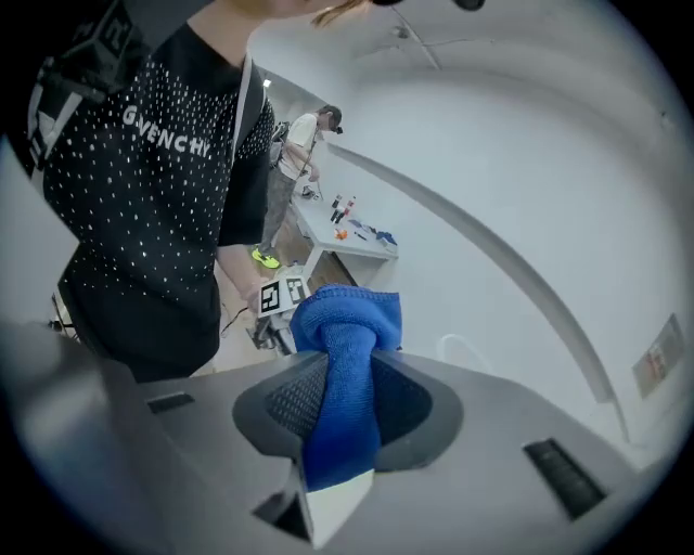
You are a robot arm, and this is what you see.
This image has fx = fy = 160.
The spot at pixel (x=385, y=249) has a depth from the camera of 1.64 m.
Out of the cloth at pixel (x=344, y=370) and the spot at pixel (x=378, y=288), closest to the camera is the cloth at pixel (x=344, y=370).
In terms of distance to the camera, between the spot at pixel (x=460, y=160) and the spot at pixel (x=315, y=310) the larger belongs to the spot at pixel (x=460, y=160).
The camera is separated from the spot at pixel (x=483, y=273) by 1.16 m.
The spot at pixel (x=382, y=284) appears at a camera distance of 1.90 m.
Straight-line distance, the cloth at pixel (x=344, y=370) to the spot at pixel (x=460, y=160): 1.81 m.
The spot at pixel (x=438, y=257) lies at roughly 1.44 m from the camera.
